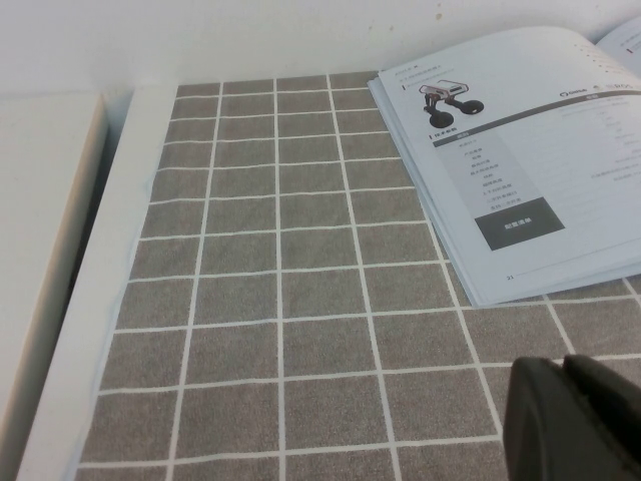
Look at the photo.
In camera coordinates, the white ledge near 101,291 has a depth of 36.4cm.
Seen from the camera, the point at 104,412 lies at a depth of 29.8cm.
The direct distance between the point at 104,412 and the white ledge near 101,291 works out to 8.9cm.
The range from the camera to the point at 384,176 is 43.9cm.
